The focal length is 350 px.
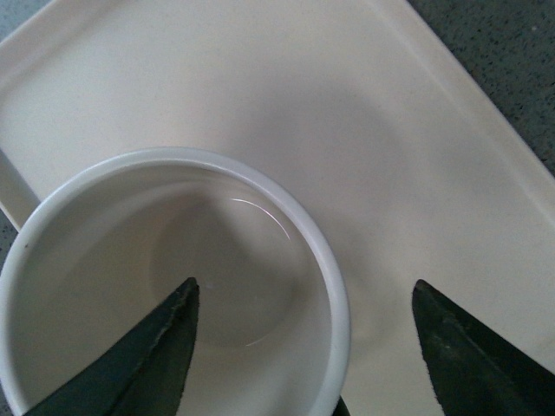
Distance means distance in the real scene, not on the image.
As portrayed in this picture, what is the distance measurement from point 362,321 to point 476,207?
0.08 metres

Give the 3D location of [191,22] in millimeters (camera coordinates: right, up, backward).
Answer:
(-45, 99, -179)

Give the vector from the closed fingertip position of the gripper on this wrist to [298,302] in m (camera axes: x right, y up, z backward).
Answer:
(0.003, -0.023, -0.072)

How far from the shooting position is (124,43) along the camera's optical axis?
7.03 inches

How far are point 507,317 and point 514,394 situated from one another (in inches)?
5.27

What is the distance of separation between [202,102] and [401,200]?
0.373ft

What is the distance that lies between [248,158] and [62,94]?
10.3cm

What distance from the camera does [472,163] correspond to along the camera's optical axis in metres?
0.17

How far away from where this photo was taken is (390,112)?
0.18m

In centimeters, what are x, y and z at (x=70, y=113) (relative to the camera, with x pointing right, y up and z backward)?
(-10.7, 5.1, -17.8)

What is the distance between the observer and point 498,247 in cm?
17.4

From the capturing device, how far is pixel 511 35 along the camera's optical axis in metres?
0.18

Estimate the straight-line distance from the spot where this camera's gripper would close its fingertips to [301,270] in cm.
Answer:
7.4

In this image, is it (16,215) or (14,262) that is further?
(16,215)

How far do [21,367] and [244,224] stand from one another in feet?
0.34

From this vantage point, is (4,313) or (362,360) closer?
(4,313)

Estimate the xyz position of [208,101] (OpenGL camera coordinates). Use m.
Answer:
(-0.036, 0.057, -0.177)

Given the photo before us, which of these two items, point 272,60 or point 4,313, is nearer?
point 4,313

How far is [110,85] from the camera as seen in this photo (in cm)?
17.8

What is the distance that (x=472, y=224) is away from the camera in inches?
6.88

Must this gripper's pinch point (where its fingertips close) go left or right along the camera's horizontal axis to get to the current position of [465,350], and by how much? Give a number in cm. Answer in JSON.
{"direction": "right", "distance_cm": 3.4}

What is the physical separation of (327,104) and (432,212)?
0.08 meters

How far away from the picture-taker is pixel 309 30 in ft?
0.58

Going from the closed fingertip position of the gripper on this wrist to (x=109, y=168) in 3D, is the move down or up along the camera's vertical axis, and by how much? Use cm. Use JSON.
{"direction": "up", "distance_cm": 3.4}

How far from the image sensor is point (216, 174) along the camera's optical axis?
97 mm
